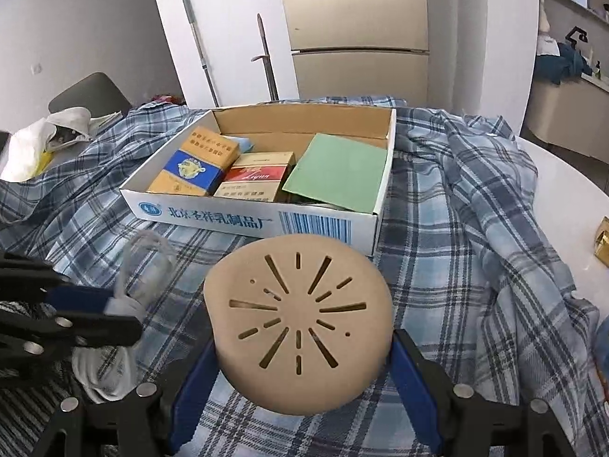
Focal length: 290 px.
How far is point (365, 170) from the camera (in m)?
0.23
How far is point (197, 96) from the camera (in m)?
1.61
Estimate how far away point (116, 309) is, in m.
0.14
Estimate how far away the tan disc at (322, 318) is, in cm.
11.5
